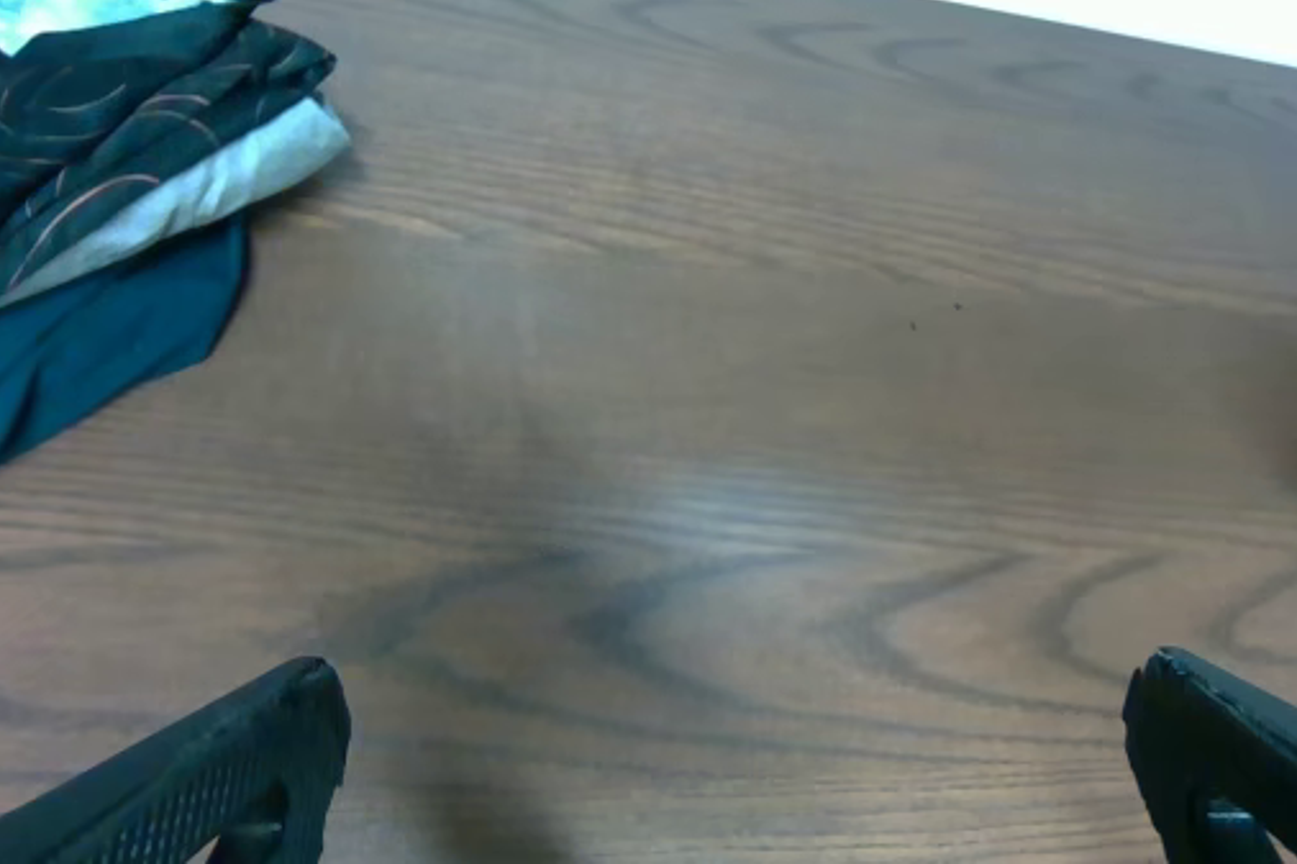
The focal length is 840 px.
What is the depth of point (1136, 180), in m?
0.631
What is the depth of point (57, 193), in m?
0.313
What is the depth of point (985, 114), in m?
0.633
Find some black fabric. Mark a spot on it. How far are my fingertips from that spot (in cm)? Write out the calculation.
Where the fingertips would meet: pixel (731, 699), depth ~ 9.5 cm
Black fabric: pixel (34, 365), depth ~ 32.2 cm
Forward = object depth - fingertip depth = 32.2 - 9.5 = 22.7 cm
Right of the fingertips ~ -27.5 cm
Down from the fingertips ~ -4.9 cm
Straight-line distance = sqrt(forward**2 + right**2 + down**2) = sqrt(22.7**2 + (-27.5)**2 + (-4.9)**2) = 36.0 cm
